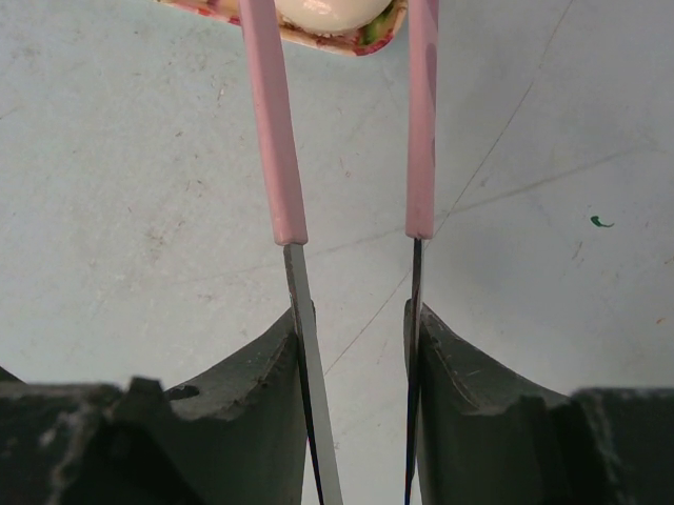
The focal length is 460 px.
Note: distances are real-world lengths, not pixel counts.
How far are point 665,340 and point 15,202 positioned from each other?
0.35 metres

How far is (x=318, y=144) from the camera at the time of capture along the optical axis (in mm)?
230

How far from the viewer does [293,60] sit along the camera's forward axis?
0.23 m

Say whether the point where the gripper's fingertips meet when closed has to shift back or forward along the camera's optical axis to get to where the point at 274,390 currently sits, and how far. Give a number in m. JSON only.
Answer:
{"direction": "back", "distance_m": 0.064}

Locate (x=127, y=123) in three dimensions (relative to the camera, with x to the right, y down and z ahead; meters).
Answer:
(-0.105, -0.065, 0.233)

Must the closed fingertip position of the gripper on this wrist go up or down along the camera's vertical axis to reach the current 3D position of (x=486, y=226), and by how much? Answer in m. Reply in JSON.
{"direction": "up", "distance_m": 0.031}

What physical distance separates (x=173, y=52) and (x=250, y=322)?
14.2 centimetres

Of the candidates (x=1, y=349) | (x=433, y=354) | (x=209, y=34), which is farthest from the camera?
(x=1, y=349)

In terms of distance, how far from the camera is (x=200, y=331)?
0.24 m

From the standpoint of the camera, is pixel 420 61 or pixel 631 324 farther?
pixel 631 324

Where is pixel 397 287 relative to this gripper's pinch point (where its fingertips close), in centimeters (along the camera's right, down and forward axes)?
(2.5, 0.0, 8.7)

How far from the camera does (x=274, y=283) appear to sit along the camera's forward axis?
0.24m

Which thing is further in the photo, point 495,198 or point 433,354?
point 495,198

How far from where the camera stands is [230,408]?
65 mm

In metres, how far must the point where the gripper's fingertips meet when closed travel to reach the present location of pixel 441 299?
0.10

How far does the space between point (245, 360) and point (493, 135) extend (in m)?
0.18

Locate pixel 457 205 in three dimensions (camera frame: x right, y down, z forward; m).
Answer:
(0.062, -0.024, 0.230)

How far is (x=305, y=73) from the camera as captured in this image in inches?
8.89

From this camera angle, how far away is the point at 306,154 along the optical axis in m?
0.23

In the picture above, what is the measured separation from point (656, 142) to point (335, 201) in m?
0.17

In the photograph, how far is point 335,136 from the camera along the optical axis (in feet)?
0.75

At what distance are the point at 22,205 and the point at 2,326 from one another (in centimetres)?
6.6

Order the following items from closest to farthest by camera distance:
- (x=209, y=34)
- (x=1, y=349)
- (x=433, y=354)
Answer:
(x=433, y=354) < (x=209, y=34) < (x=1, y=349)

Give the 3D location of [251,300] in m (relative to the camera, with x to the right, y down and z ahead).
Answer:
(-0.045, 0.025, 0.241)

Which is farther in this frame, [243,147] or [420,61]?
[243,147]

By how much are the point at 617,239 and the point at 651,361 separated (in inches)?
2.76

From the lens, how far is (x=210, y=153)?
233 millimetres
